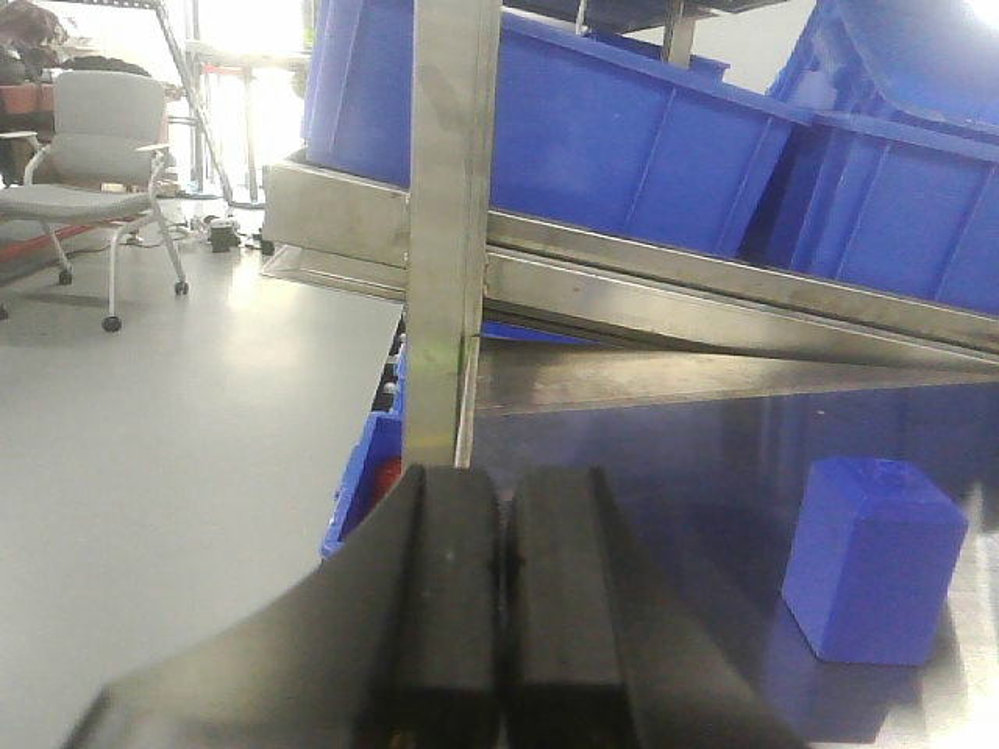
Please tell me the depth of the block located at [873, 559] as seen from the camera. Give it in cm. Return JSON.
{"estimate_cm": 30.4}
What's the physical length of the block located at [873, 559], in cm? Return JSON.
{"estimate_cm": 8.3}
